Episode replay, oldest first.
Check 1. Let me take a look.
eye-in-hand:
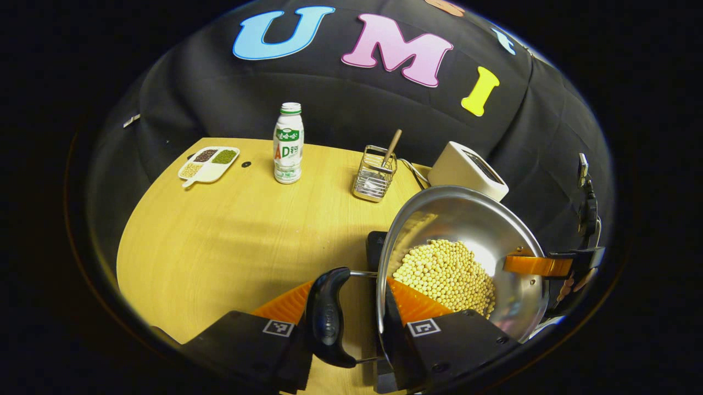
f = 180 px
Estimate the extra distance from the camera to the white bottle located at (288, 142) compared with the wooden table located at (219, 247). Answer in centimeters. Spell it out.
eight centimetres
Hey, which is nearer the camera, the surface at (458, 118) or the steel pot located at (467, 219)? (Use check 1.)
the steel pot located at (467, 219)
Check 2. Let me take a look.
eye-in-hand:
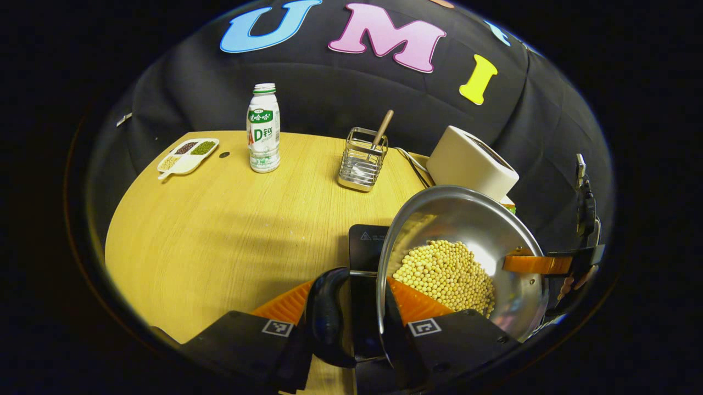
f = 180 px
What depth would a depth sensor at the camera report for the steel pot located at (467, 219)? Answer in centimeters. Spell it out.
twenty-one centimetres
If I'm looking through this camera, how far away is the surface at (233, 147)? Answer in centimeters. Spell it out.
thirty-eight centimetres
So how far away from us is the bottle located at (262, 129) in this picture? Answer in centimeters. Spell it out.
twenty-six centimetres
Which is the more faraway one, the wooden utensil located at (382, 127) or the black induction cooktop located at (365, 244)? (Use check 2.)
the wooden utensil
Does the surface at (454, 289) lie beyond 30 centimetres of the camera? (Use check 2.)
no
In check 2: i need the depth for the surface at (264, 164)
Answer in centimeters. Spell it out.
thirty-two centimetres
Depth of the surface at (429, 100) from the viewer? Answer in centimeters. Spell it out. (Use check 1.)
forty-nine centimetres
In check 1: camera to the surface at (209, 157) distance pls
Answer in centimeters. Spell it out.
thirty-seven centimetres
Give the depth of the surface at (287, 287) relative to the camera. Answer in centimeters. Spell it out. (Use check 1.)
twenty-two centimetres
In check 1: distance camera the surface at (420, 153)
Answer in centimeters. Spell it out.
sixty-five centimetres
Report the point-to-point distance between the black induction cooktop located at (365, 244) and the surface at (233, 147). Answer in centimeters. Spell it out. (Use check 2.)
forty-four centimetres
